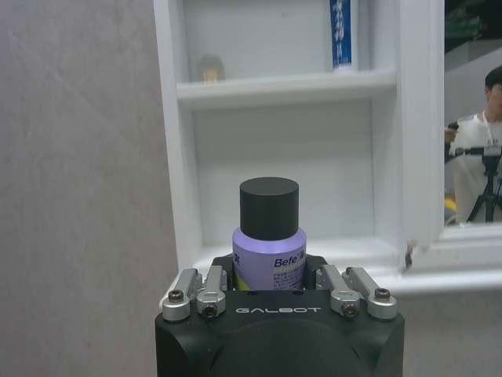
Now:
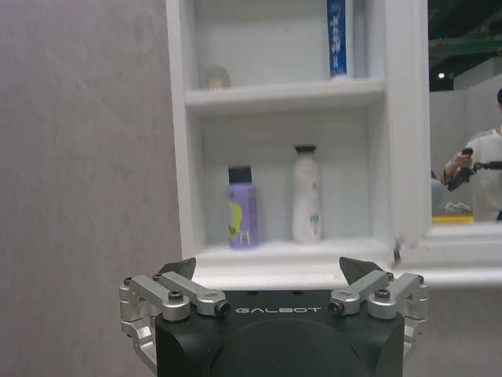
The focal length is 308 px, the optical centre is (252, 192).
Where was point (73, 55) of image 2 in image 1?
[42, 39]
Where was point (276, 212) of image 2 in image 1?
hidden
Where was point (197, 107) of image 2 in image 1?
[189, 100]
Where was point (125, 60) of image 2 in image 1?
[104, 47]
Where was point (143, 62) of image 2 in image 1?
[125, 49]
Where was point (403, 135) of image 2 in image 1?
[416, 132]
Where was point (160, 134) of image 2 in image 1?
[146, 130]
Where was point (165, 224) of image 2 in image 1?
[154, 228]
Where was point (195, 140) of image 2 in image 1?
[187, 138]
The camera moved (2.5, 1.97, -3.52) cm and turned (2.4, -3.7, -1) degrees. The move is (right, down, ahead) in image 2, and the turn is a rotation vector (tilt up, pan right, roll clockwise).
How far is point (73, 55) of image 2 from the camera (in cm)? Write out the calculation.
Same point in image 1: (42, 39)
Lens distortion: small
With the camera's turn undone = (42, 39) rotated by (-2.4, 3.7, 1) degrees = (76, 57)
Parallax in x = 76 − 73 = 3 px, too small to triangulate
Depth ≈ 51.4 cm
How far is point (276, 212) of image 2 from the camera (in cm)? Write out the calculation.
Same point in image 1: hidden, so can't triangulate
Depth ≈ 50.0 cm
